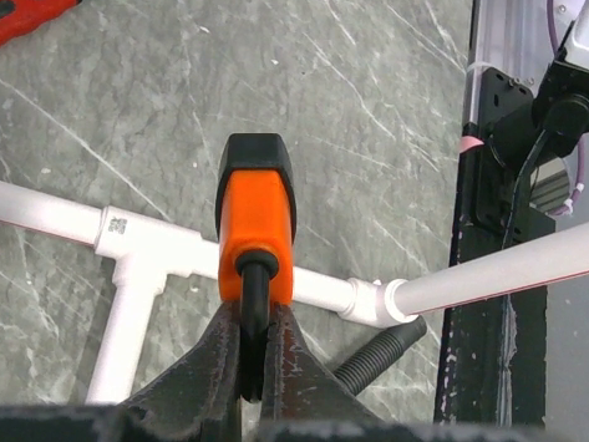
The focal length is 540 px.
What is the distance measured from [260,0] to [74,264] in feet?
0.987

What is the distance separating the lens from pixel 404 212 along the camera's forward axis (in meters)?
0.500

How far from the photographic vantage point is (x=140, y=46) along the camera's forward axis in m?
0.435

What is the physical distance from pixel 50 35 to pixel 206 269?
0.699 feet

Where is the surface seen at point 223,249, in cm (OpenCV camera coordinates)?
(-1.8, 0.7, 13.3)

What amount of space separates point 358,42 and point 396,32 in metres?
0.058

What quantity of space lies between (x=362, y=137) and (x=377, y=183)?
0.046 metres

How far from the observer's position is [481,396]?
0.469 m

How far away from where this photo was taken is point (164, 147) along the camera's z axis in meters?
0.415

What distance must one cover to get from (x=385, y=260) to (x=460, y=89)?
23.7cm

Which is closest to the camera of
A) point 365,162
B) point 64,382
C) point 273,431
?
point 273,431

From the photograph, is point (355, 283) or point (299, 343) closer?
point (299, 343)

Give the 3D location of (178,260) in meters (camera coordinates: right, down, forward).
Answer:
(-0.078, 0.027, 0.359)

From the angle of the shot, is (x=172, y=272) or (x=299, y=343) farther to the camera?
(x=172, y=272)

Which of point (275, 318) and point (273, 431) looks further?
point (275, 318)

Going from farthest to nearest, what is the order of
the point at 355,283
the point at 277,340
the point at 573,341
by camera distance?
the point at 573,341 → the point at 355,283 → the point at 277,340

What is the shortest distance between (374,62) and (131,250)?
32.5 centimetres

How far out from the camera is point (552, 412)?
498 mm

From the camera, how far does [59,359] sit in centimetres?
33.3

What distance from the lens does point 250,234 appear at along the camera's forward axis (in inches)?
5.19

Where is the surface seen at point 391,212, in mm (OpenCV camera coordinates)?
(88, -7, 494)

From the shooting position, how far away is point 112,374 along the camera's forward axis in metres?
0.320

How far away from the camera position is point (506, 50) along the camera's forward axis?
652 millimetres
